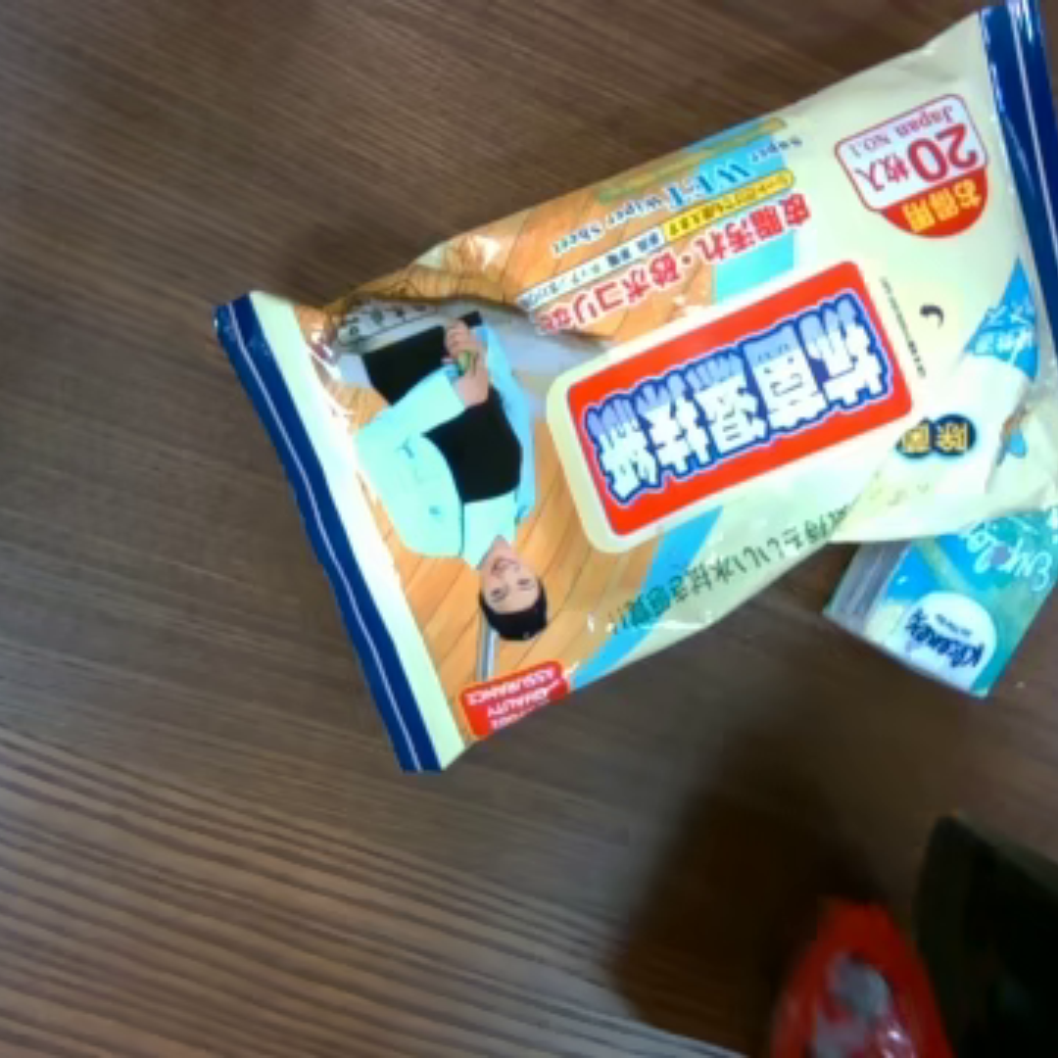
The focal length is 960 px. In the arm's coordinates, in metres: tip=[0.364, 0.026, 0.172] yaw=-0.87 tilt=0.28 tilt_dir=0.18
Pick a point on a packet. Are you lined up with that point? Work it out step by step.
Packet: at (745, 362)
Where the gripper would land: (352, 540)
Error right in the image ~ 0.100 m
Error up in the image ~ 0.045 m
Image right, in the arm's axes = (cos(yaw), sin(yaw)) = (cos(-0.87), sin(-0.87)) = (0.645, -0.764)
Image up, in the arm's axes = (-sin(yaw), cos(yaw)) = (0.764, 0.645)
Move = error right * image right + error up * image up = 0.100 * (0.645, -0.764) + 0.045 * (0.764, 0.645) = (0.099, -0.047) m
Target = tip + move = (0.364, 0.026) + (0.099, -0.047) = (0.463, -0.021) m
Distance to move = sqrt(0.099**2 + (-0.047)**2) = 0.110 m
Lined up (within 0.02 m)? 0.110 >= 0.02, so no
